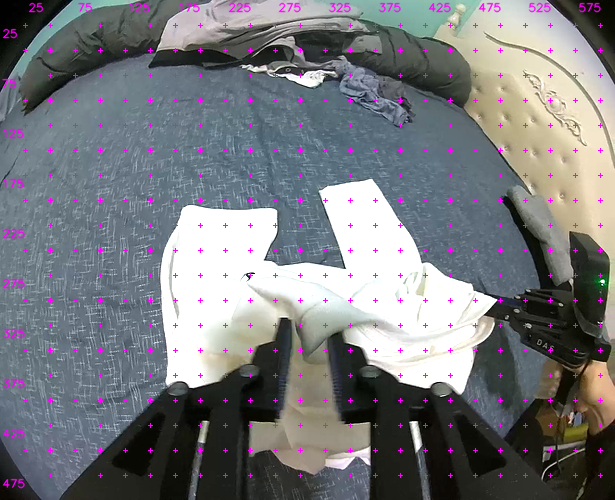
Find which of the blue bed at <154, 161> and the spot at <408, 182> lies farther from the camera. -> The spot at <408, 182>.
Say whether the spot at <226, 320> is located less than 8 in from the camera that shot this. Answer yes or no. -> Yes.
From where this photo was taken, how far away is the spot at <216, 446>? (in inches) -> Roughly 1.7 in.
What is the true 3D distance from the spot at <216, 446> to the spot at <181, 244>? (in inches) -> Roughly 8.2 in.
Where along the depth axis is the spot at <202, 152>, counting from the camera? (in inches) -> Roughly 10.6 in.
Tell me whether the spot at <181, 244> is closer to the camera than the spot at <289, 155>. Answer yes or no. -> Yes.
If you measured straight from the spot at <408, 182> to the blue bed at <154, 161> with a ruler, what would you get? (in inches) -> Roughly 15.9 in.
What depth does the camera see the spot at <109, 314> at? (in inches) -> Roughly 6.5 in.
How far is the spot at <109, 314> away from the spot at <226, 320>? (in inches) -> Roughly 5.4 in.
